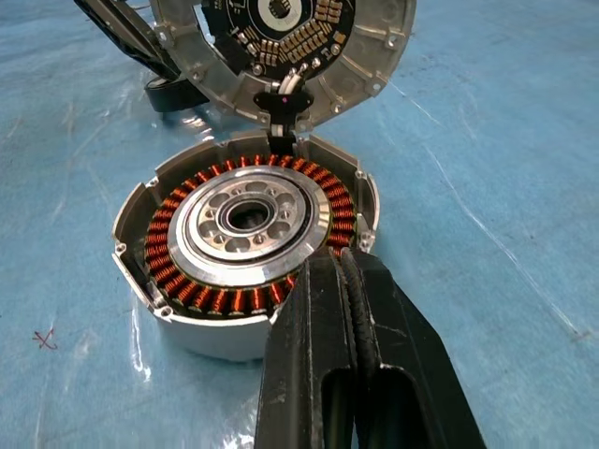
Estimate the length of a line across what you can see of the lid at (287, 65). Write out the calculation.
Physical size ≈ 8.3 cm
Edges: (178, 65), (396, 65)
Size in the image = 396 − 178 = 218 px
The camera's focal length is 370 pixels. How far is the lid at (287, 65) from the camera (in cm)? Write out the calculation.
Distance from the camera = focal length × physical size / size in the image = 370 × 8.3 / 218 = 14.1 cm
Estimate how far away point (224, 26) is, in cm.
13.6
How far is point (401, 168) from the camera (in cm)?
18.8
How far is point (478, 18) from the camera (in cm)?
30.2
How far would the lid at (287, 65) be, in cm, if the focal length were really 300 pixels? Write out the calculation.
Distance from the camera = focal length × physical size / size in the image = 300 × 8.3 / 218 = 11.4 cm
